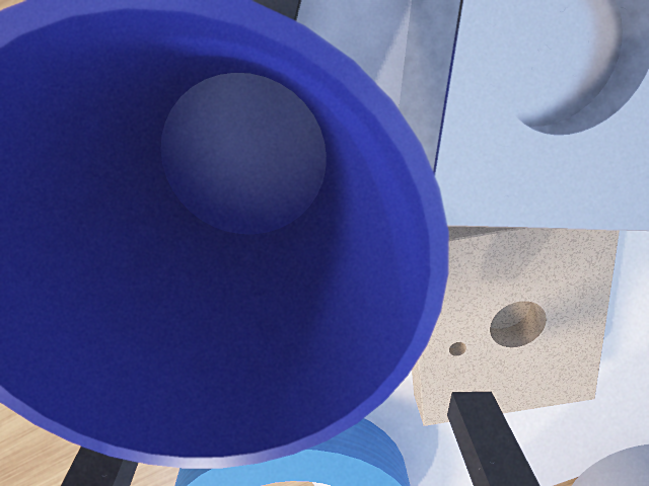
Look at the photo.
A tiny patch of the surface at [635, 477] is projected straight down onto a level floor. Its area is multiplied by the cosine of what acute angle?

89 deg.

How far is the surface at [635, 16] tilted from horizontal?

90 deg.

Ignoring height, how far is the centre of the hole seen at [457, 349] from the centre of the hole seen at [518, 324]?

23 millimetres.

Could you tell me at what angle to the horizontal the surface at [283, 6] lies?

0 deg.

